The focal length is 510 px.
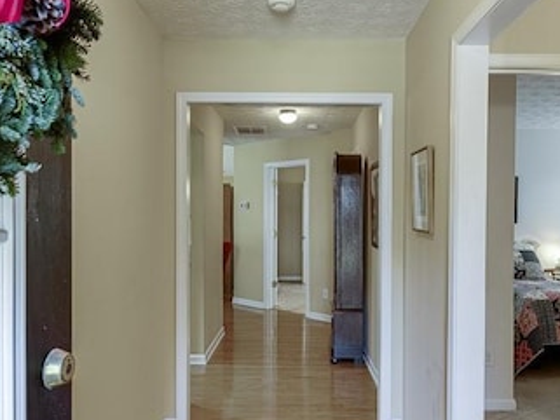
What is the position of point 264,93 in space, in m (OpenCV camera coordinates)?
(-0.09, -0.71, 3.14)

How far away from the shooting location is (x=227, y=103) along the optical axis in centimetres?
320

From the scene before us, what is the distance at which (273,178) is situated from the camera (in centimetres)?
735

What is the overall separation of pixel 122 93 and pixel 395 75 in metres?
1.66

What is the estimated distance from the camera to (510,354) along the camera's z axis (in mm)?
3479

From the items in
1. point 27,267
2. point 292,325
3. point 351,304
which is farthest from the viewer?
point 292,325

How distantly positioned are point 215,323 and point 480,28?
160 inches

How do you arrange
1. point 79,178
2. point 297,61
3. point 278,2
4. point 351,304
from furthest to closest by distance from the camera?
1. point 351,304
2. point 297,61
3. point 278,2
4. point 79,178

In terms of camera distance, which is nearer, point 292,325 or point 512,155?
point 512,155

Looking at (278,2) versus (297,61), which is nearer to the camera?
(278,2)

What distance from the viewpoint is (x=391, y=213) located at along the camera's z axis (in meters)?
3.17

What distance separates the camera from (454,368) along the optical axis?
2.08 metres

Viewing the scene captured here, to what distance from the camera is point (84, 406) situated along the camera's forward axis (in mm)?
1943

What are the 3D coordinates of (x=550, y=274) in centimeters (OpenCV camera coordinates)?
(329, 79, 613)

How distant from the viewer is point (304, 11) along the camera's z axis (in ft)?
8.93

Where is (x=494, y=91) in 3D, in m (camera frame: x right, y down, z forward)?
(1.45, -0.79, 3.43)

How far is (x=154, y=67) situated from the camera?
9.65 feet

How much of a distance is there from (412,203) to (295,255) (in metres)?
6.86

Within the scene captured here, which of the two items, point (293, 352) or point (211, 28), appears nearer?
point (211, 28)

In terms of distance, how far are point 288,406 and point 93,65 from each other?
2633mm

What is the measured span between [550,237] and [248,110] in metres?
4.40

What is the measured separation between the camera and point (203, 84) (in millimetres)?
3163

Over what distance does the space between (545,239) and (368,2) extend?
5320 mm
